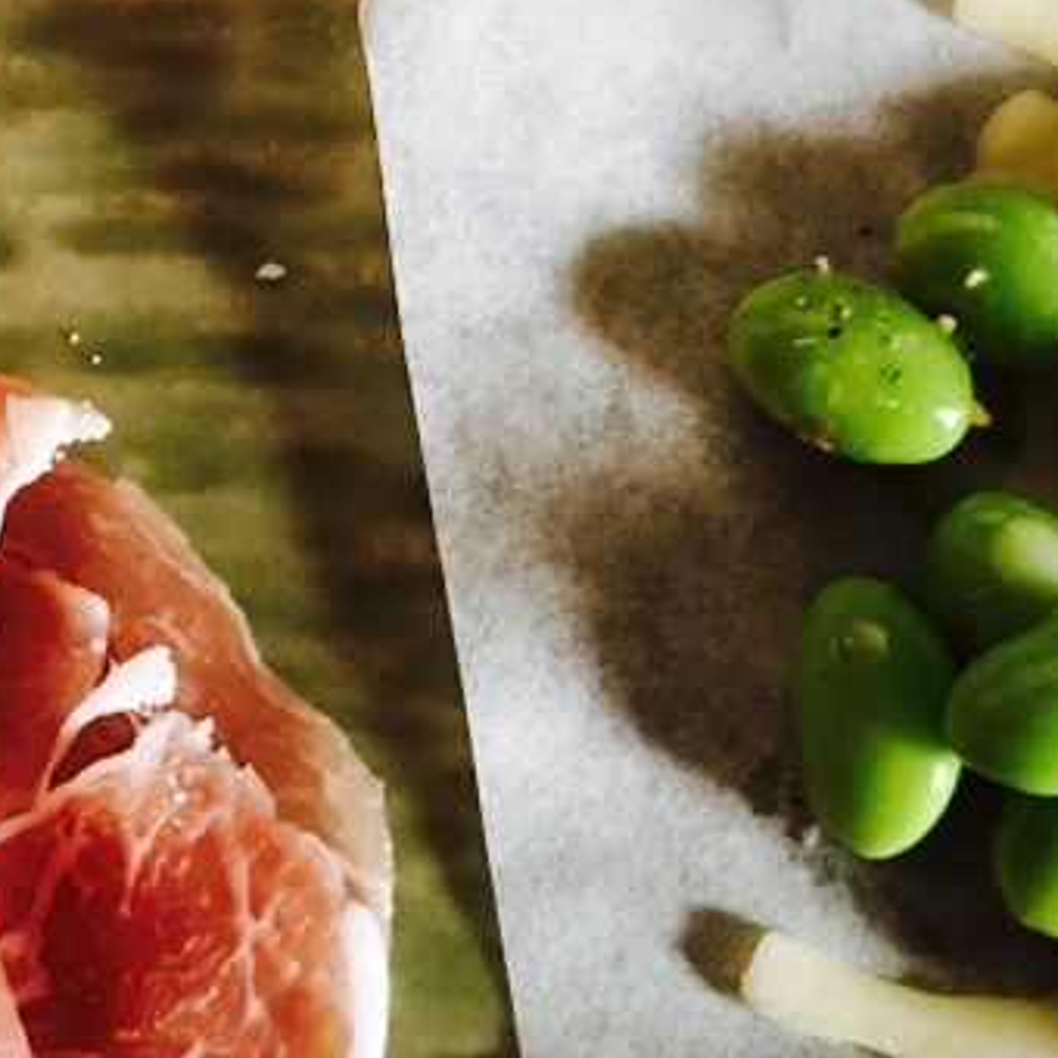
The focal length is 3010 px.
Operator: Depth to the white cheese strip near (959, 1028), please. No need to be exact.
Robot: roughly 15 centimetres
